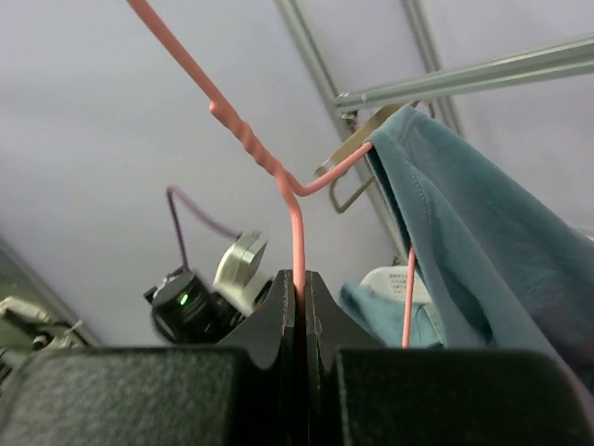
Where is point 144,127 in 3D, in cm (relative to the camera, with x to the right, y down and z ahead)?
(-30.0, -18.9, 75.5)

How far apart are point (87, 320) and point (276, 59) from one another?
0.677 meters

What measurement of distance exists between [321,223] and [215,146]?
1.016 ft

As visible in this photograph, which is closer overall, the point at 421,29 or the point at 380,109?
the point at 380,109

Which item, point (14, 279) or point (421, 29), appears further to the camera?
point (421, 29)

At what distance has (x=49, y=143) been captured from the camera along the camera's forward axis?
0.709 metres

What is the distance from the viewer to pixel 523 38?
724 mm

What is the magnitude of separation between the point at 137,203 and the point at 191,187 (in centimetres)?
11.1

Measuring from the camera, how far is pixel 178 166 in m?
0.794

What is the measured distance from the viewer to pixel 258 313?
0.324ft

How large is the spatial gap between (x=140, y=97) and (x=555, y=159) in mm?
880

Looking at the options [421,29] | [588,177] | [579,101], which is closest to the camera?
[579,101]

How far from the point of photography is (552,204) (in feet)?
2.951

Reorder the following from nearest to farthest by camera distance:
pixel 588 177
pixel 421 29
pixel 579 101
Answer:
1. pixel 579 101
2. pixel 588 177
3. pixel 421 29

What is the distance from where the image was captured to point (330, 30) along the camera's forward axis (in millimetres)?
850

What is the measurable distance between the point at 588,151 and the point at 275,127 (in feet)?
2.099

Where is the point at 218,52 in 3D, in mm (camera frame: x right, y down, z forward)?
(-156, -339, 760)

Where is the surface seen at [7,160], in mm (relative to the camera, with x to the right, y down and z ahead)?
(-524, -113, 694)

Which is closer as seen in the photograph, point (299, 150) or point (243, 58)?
point (243, 58)

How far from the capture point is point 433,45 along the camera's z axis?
3.041 ft

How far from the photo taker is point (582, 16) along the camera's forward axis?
0.618 metres

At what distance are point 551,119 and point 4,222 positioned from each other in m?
1.097

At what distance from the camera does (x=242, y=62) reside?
2.556ft
